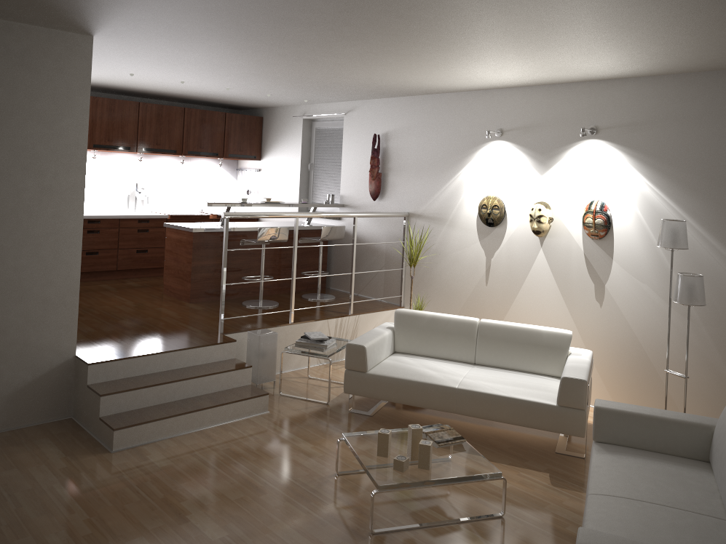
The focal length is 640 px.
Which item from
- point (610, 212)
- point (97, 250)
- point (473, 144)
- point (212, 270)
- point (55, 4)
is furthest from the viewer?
point (97, 250)

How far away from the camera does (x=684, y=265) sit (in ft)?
16.3

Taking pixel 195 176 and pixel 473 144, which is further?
pixel 195 176

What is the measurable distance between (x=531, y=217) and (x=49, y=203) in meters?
3.97

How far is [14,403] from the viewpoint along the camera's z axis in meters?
4.62

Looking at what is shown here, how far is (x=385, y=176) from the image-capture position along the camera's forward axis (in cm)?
730

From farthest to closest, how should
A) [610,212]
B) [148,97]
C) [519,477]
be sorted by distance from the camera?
[148,97] > [610,212] > [519,477]

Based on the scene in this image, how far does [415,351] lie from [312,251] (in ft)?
8.96

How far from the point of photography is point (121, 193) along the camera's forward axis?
27.8 feet

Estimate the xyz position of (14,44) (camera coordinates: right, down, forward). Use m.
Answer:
(-2.38, -1.54, 4.18)

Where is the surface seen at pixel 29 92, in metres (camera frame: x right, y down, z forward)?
(-2.31, -1.23, 4.29)

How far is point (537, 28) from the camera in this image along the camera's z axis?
364 cm

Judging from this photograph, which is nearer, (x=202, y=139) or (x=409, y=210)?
(x=409, y=210)

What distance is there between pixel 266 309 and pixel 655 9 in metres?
4.72

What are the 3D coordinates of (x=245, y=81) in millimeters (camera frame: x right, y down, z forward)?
(-1223, -1962, 6383)

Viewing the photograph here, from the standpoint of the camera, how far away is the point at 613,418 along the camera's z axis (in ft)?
12.7

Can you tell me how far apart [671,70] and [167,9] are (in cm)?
373

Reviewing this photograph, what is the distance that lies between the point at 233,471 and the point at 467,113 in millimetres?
4029

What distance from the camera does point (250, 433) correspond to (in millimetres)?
4768

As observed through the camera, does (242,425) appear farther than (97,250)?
No

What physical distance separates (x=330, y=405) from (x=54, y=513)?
225 centimetres

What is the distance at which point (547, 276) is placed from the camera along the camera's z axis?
5.87 meters

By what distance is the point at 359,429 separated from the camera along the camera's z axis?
4.94 metres
